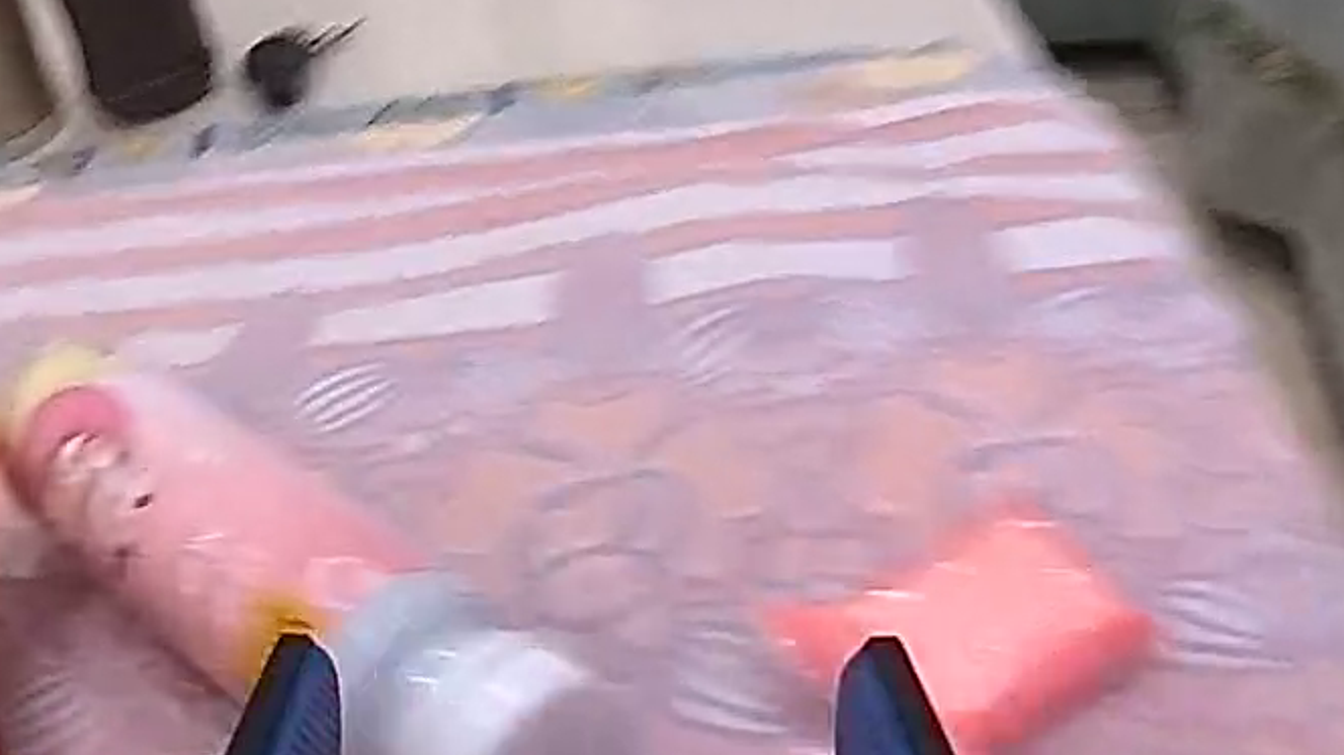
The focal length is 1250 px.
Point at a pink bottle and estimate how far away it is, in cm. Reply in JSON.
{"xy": [482, 735], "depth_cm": 19.9}
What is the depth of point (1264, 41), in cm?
86.5
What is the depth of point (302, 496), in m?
0.245
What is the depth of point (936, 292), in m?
0.331
